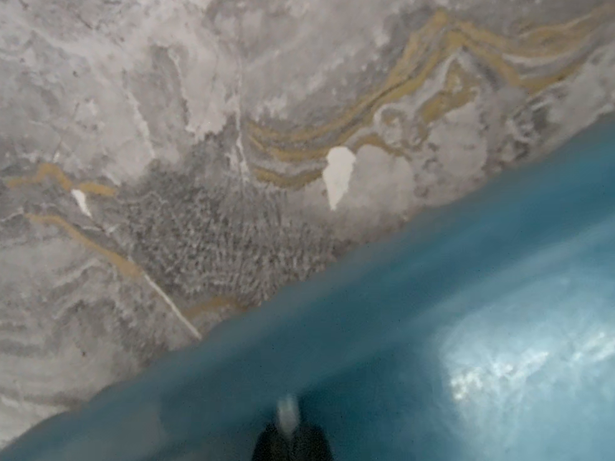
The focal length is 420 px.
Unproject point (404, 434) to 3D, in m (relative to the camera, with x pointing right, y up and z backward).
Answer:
(0.021, -0.042, -0.098)

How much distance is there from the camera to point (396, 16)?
85mm

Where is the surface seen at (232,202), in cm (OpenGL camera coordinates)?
(-1.7, 0.6, -9.4)

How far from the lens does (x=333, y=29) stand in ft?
0.282

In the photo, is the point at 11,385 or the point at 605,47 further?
the point at 11,385

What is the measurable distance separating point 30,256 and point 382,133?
8.8 cm

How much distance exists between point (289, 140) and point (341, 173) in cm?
1.3

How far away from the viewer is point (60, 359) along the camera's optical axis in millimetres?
104

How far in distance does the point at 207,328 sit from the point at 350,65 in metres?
0.064

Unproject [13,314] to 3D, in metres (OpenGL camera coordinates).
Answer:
(-0.074, -0.019, -0.103)

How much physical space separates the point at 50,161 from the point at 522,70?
105 mm

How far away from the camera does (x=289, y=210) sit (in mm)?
93

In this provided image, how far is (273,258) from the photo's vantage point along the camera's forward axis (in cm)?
9.5

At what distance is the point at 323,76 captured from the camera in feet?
0.288

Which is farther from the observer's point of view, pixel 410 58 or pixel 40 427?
pixel 40 427

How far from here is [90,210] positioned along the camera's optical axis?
0.097m

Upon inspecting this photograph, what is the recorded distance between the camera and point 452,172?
3.52 inches

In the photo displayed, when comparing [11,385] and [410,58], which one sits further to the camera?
[11,385]

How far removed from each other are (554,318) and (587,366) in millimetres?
11

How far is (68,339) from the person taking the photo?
103 millimetres
